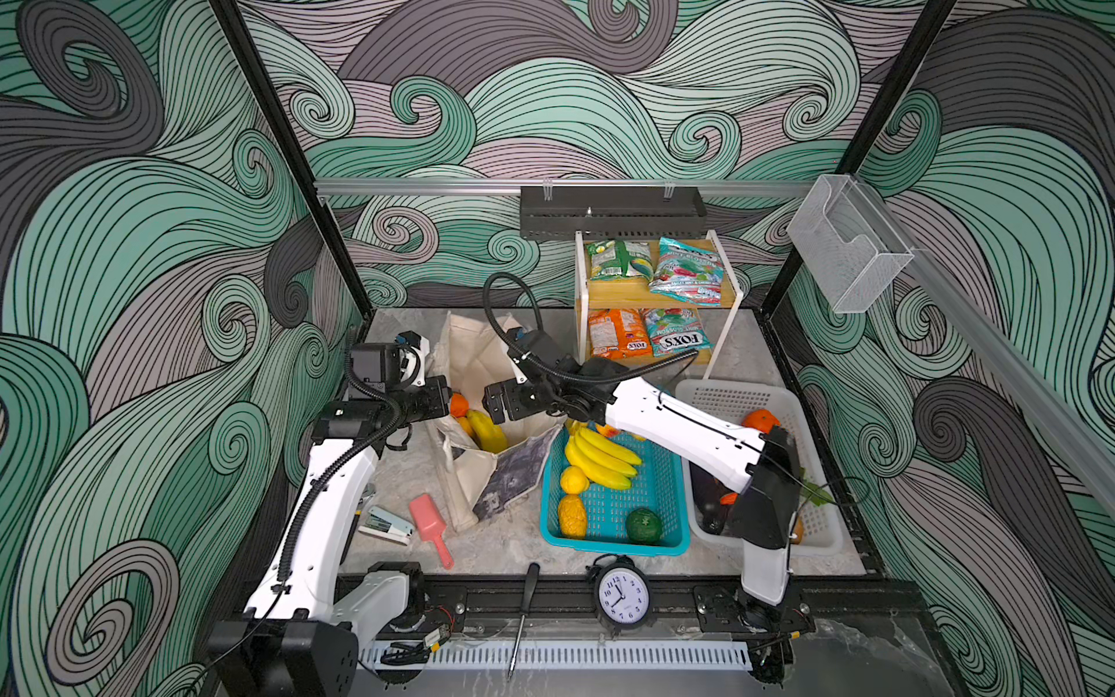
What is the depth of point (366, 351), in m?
0.564
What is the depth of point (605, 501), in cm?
88.2
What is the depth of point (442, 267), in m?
1.166
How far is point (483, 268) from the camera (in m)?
1.174
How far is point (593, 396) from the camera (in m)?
0.532
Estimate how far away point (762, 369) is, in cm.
110.3
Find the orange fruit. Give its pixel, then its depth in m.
(459, 408), 0.962 m
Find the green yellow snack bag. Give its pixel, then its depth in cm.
(615, 258), 80.0 cm
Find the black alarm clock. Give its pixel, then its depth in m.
(622, 596), 0.741 m
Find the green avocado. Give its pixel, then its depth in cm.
(643, 527), 79.1 cm
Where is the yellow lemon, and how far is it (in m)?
(574, 481), 0.860 m
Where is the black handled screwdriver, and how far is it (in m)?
(534, 568), 0.780 m
